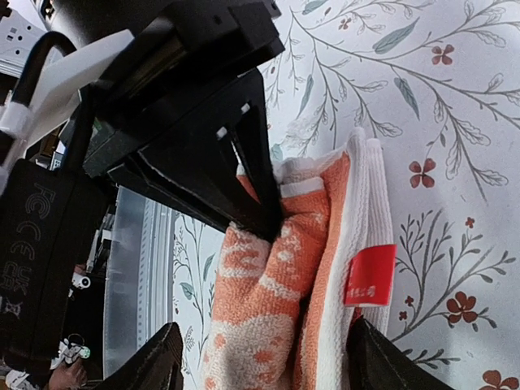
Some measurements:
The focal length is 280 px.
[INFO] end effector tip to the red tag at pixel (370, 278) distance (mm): 43
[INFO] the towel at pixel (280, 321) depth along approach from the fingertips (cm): 0.5
